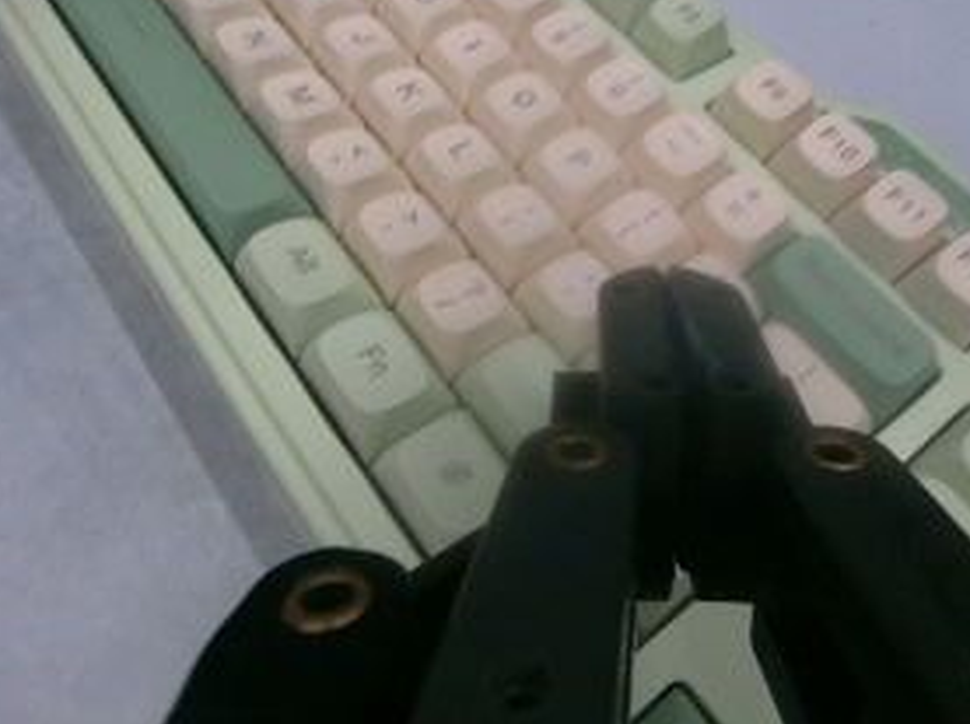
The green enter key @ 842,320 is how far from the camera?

Roughly 0.139 m from the viewpoint.

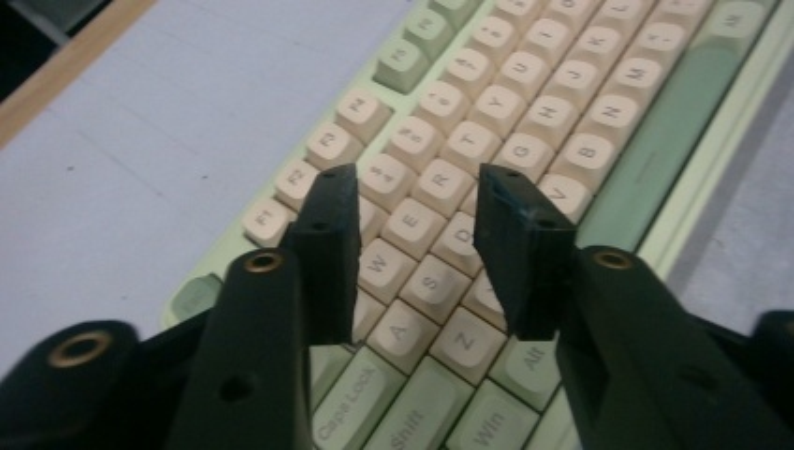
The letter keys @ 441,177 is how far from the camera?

Roughly 0.146 m from the viewpoint.

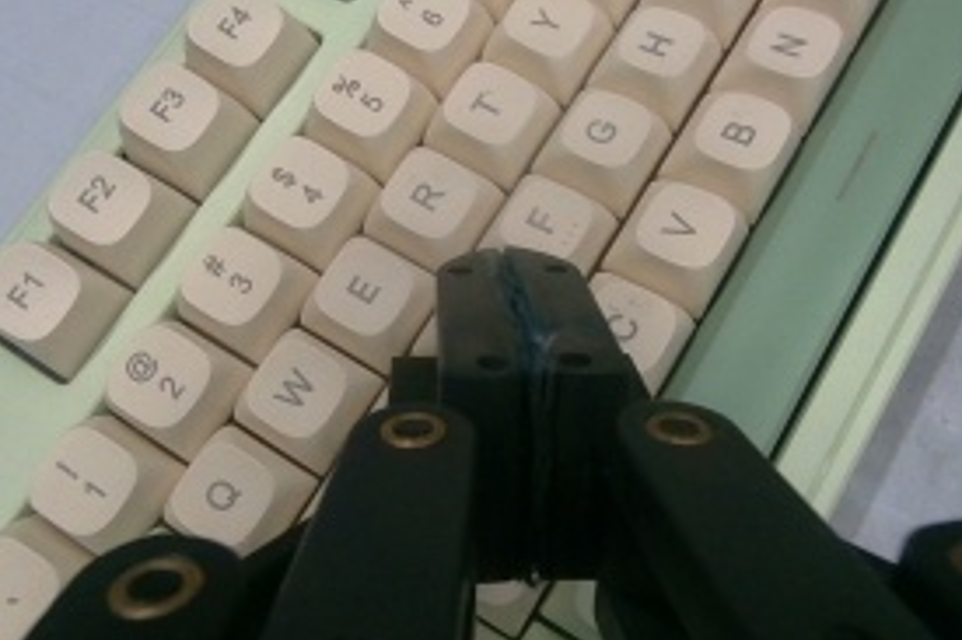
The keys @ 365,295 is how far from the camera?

Roughly 0.119 m from the viewpoint.

